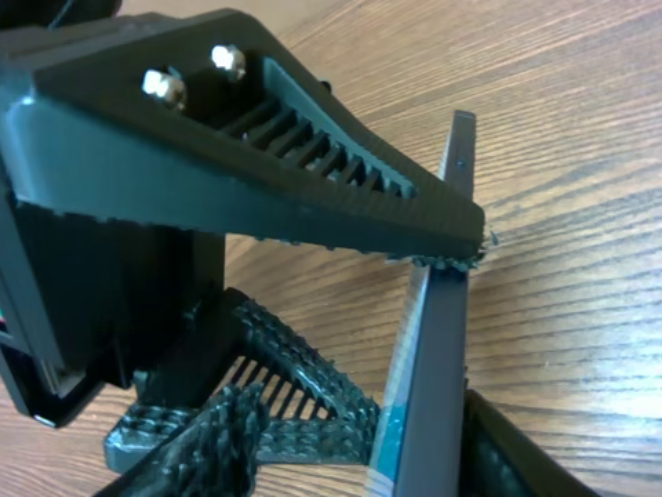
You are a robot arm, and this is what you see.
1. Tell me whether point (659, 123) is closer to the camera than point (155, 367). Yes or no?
No.
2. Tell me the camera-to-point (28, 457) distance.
43.2 cm.
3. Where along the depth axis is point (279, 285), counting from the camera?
33.4 cm.
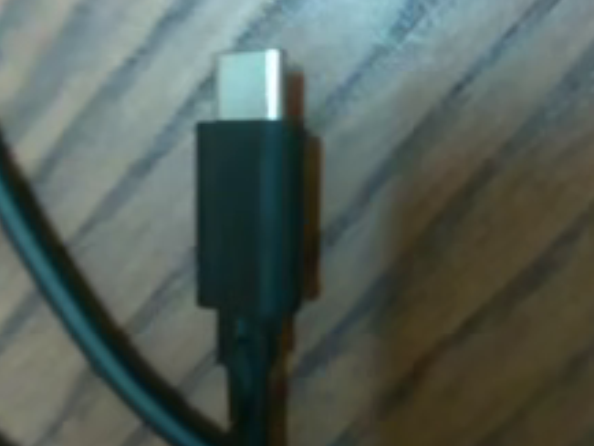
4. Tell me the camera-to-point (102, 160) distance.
10.8 cm.
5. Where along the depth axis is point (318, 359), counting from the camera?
10.4 cm.
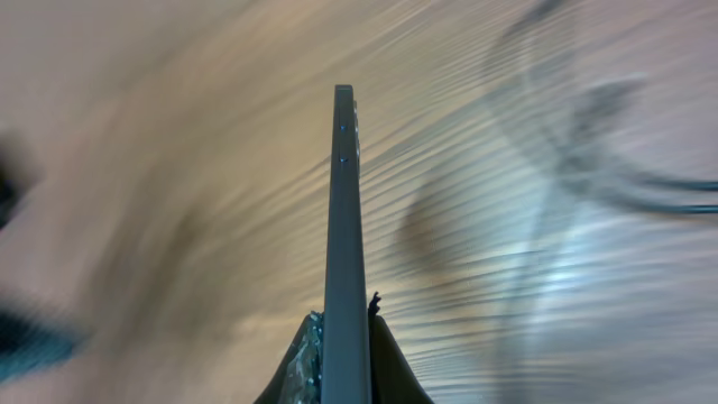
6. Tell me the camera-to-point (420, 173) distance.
27.9 cm.
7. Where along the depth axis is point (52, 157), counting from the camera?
59.2 cm.
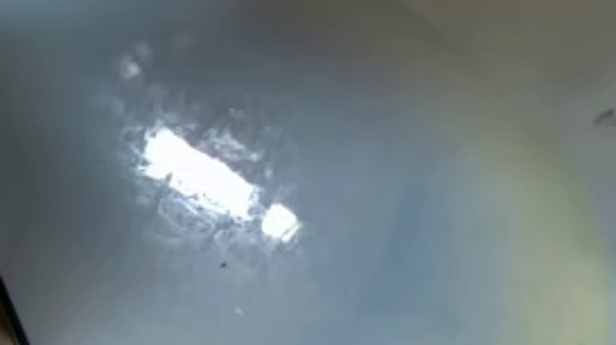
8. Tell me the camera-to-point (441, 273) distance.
7.4 cm.
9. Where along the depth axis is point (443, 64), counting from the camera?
6.2 cm.
